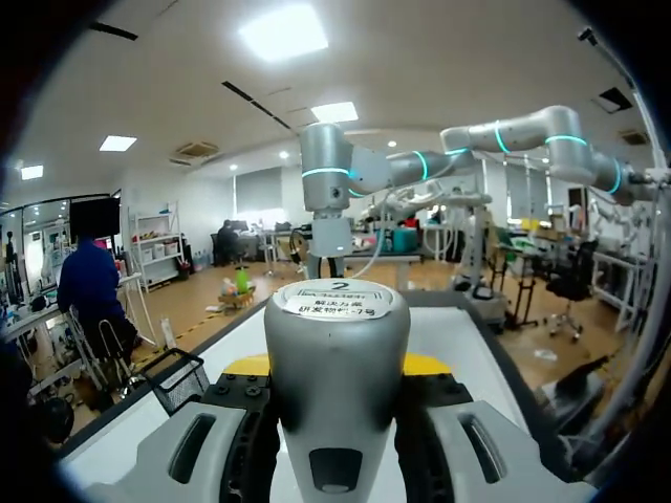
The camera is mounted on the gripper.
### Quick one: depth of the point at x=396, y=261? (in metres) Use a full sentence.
From the viewpoint of this photo, the point at x=396, y=261 is 1.512 metres away.

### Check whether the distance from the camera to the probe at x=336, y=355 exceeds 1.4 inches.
yep

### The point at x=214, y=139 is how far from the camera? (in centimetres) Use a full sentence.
The distance from the camera to the point at x=214, y=139 is 301.5 centimetres.

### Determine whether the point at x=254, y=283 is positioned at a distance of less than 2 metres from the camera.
nope

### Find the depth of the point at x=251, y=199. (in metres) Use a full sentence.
The point at x=251, y=199 appears at a camera distance of 5.237 metres.

